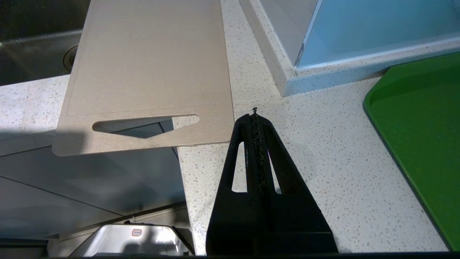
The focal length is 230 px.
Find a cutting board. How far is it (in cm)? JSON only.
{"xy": [151, 72], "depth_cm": 37.6}
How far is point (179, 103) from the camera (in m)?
0.347
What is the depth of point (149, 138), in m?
0.317
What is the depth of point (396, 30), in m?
0.323
